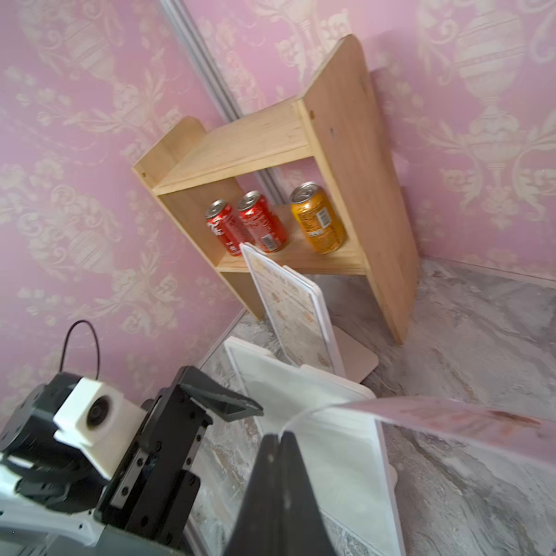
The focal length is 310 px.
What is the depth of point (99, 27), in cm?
63.9
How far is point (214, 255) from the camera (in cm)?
74.2
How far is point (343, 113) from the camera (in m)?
0.421
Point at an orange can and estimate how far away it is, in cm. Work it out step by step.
Position in the image: (315, 215)
Edges: (299, 186), (334, 249)
Span in the image = √((334 − 299)² + (249 − 186)²) = 72 px
Real span ≈ 12.1 cm
Distance = focal length × real span / span in the image = 310 × 12.1 / 72 = 52.1 cm
